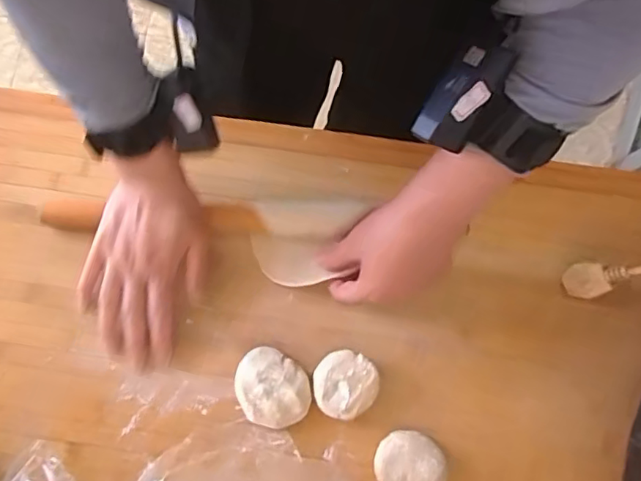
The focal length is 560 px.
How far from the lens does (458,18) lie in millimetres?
584

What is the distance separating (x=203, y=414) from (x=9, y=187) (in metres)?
0.28

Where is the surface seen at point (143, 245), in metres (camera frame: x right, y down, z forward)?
(-0.153, 0.004, 0.468)

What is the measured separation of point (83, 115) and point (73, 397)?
253 millimetres

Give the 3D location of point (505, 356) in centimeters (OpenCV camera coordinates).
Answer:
(16.4, 10.3, 53.8)

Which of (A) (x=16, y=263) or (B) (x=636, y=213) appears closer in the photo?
(A) (x=16, y=263)

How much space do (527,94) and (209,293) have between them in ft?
1.01

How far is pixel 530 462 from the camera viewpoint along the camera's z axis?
52.4cm

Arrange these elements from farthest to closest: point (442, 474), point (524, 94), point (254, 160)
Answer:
point (254, 160) > point (442, 474) > point (524, 94)

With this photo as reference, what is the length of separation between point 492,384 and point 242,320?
0.758 feet

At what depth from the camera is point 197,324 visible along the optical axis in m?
0.51

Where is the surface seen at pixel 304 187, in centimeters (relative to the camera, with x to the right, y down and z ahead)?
(-1.9, -5.5, 56.7)

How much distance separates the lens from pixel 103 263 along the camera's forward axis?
0.49m

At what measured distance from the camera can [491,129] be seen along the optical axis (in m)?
0.38

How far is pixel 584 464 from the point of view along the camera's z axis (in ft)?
1.73

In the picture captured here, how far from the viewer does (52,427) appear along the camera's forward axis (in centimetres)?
48.2

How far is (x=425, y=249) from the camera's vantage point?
0.46m

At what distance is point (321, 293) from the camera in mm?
539

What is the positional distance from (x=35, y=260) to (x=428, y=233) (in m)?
0.36

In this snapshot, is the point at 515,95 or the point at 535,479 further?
the point at 535,479

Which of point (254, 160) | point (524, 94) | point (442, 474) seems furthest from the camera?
point (254, 160)

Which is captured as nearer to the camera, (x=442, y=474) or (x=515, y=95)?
(x=515, y=95)

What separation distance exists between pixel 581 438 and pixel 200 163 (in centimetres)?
42.0
